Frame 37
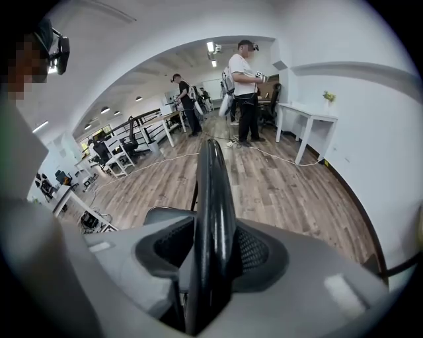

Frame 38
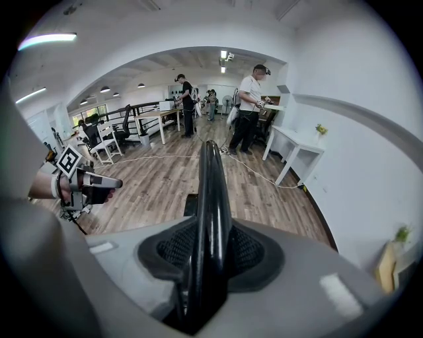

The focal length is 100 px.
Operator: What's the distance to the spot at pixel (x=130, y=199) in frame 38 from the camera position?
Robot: I'd say 1.08 m.
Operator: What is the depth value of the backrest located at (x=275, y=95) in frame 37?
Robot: Roughly 1.73 m from the viewpoint.
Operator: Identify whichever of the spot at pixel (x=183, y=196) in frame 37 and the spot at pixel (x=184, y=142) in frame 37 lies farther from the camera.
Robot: The spot at pixel (x=184, y=142) in frame 37 is further away.
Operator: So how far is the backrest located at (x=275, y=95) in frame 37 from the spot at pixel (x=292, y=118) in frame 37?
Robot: Best guess: 0.64 m.
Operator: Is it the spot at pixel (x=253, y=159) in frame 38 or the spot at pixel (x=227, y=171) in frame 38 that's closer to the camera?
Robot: The spot at pixel (x=227, y=171) in frame 38 is the nearer one.
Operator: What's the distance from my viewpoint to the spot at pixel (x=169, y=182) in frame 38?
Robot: I'd estimate 1.40 m.
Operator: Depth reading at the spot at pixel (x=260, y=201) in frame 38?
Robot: 1.23 m from the camera.
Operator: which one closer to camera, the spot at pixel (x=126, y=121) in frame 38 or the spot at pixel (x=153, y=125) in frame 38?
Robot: The spot at pixel (x=126, y=121) in frame 38 is in front.
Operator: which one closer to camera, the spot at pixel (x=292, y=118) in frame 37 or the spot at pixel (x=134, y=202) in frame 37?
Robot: The spot at pixel (x=134, y=202) in frame 37 is closer to the camera.
